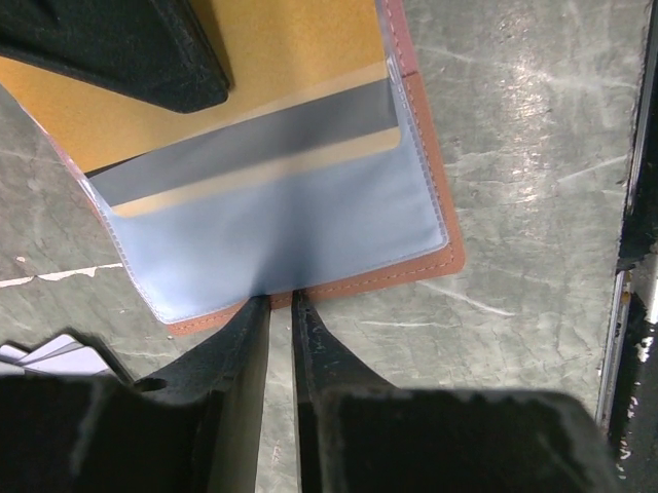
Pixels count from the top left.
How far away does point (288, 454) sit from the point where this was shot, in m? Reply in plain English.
The distance from the camera to point (288, 454) is 0.193 meters.

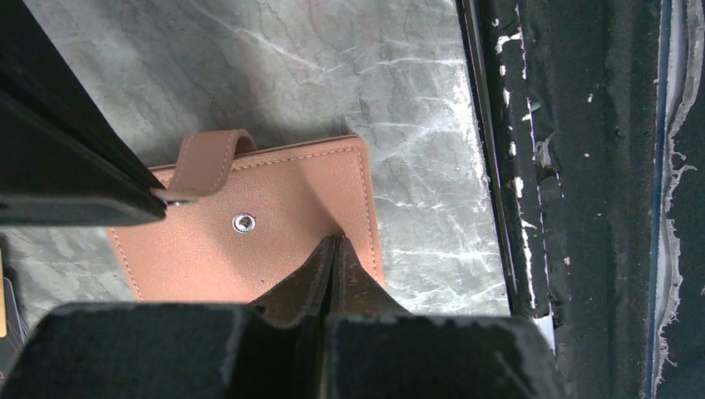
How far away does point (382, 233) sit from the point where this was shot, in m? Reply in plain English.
The distance from the camera to point (382, 233) is 0.164 meters.

